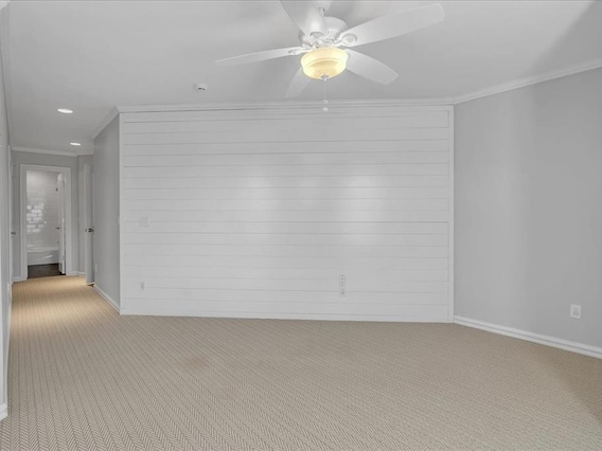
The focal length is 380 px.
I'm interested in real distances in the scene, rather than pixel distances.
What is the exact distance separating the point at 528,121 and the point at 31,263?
1109 centimetres

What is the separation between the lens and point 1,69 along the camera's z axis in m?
3.05

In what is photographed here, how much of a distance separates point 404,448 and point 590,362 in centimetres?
225

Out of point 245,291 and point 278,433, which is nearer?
point 278,433

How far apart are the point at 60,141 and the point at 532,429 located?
756 centimetres

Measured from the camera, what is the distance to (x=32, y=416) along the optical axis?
230 cm

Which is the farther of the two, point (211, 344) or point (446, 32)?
point (211, 344)

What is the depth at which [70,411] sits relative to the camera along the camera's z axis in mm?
2373

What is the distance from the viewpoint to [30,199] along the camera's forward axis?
9710 millimetres

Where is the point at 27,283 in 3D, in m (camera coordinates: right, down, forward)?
(-5.09, 1.07, 6.94)

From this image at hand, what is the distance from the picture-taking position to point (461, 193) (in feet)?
14.3

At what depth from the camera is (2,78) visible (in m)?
3.25

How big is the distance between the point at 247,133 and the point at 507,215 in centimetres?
303

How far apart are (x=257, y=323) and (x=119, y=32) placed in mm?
3153

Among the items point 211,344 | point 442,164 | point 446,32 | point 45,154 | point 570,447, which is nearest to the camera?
point 570,447

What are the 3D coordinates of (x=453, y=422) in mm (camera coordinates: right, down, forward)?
(912, 1188, 2318)

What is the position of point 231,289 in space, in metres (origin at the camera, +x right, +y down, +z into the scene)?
(-0.86, 0.79, 4.67)

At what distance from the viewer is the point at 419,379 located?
2925mm

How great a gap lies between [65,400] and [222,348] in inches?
52.8

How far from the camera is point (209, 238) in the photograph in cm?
468

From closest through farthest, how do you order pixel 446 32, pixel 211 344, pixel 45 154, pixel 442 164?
1. pixel 446 32
2. pixel 211 344
3. pixel 442 164
4. pixel 45 154

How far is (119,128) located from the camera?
4761mm

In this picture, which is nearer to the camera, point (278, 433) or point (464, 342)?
point (278, 433)
